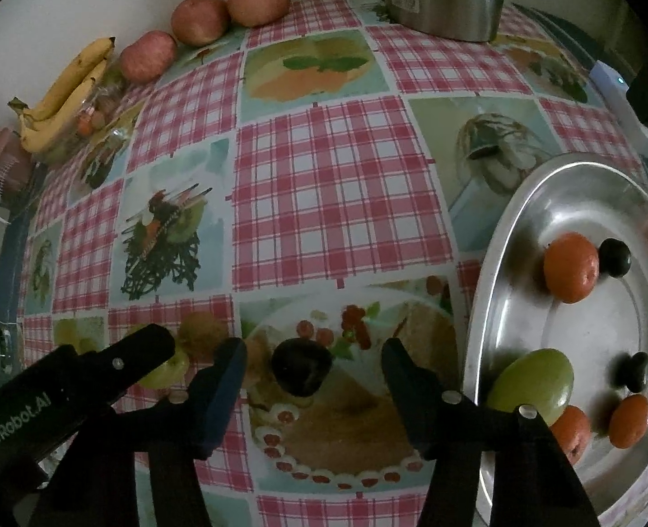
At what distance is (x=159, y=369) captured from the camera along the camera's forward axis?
11.7 cm

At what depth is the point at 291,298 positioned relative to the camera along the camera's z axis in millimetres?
143

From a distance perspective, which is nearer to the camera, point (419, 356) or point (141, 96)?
point (419, 356)

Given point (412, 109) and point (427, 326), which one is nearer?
point (427, 326)

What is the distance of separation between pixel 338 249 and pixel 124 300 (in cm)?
16.0

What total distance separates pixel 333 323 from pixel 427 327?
47 millimetres

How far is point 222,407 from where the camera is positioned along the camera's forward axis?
0.076 m

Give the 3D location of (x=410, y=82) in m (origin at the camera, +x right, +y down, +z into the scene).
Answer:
(0.065, -0.133, 0.166)

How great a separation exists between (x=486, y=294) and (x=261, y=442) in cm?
13.3

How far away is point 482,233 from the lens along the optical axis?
13.3 cm

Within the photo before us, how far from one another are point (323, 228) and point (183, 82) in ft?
0.778

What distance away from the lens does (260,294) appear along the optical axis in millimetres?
147

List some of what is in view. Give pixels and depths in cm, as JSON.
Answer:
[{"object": "round steel tray", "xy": [516, 215], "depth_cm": 10.1}]

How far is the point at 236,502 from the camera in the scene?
0.378ft

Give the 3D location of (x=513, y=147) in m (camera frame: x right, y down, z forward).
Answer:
(0.126, -0.078, 0.140)

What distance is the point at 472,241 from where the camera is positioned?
13.3 centimetres

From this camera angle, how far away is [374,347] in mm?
129

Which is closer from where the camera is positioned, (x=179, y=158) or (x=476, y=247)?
(x=476, y=247)
